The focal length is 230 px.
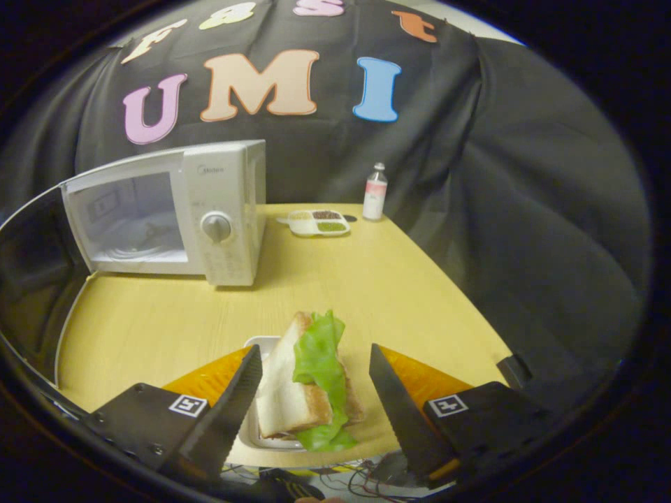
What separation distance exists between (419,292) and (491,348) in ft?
0.605

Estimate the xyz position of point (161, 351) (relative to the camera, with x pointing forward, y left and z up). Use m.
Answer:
(0.209, 0.236, -0.155)

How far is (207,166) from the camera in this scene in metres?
0.224

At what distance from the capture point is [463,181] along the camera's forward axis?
2.481 ft

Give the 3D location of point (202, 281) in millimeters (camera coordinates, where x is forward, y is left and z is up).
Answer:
(351, 240, -60)

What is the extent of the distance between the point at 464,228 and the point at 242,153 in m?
0.847

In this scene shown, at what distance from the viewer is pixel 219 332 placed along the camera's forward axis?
265mm

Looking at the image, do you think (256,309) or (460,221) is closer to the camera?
(256,309)

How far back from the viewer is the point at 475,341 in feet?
0.946

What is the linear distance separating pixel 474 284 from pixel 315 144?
0.822 m

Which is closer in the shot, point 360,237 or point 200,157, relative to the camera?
point 200,157

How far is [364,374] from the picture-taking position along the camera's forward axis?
23.9 centimetres

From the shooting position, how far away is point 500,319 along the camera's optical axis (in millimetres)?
647

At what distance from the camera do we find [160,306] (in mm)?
277

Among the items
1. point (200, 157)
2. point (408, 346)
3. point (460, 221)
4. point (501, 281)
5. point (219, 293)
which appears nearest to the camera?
point (200, 157)

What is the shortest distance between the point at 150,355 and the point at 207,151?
31.9 centimetres

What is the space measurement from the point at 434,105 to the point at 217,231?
0.809m

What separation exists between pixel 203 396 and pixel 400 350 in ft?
0.883

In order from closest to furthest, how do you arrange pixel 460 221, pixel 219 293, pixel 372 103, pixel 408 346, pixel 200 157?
1. pixel 200 157
2. pixel 408 346
3. pixel 219 293
4. pixel 372 103
5. pixel 460 221

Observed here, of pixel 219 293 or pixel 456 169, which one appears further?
pixel 456 169

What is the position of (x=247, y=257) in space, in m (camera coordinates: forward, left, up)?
(0.314, 0.131, -0.010)

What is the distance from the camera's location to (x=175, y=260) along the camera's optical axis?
32.3 centimetres

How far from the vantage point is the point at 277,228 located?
556 mm
